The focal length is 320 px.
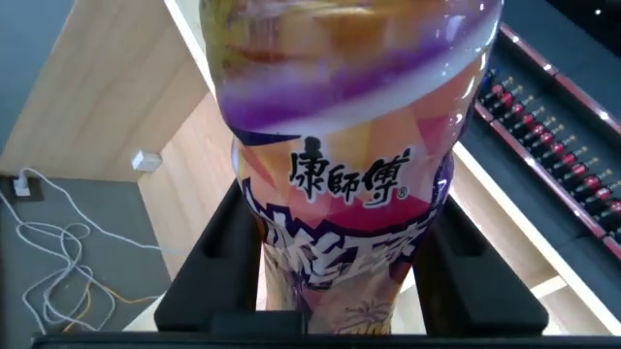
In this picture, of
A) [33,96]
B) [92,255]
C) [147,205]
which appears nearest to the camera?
[33,96]

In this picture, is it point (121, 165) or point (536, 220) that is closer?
point (121, 165)

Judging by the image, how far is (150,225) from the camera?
1388mm

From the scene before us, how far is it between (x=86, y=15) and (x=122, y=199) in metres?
0.782

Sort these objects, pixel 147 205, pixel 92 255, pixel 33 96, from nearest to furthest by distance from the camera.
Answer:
pixel 33 96 < pixel 92 255 < pixel 147 205

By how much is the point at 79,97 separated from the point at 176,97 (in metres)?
0.305

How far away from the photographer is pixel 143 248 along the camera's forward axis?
4.244 ft

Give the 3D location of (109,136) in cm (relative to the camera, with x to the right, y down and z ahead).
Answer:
(-74.5, -14.3, 118.4)

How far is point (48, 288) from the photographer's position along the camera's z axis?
1002 millimetres

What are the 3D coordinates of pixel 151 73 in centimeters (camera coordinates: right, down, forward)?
(-52.7, -34.3, 106.7)

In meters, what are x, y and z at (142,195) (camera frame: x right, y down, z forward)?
(-0.764, 0.097, 1.458)

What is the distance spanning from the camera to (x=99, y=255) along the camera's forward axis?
116.2cm

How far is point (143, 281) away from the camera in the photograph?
1205 millimetres

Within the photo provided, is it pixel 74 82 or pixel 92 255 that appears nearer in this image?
pixel 74 82

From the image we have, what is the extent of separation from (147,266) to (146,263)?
0.013 metres

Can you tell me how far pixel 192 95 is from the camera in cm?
123.3

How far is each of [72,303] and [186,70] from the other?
2.832 feet

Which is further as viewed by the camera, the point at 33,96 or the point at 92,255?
the point at 92,255

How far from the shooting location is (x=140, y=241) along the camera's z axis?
1.303 metres

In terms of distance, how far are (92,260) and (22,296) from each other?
0.210 meters

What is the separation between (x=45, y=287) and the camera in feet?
3.283

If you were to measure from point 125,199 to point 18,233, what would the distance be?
382 mm

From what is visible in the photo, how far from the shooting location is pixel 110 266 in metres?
1.164
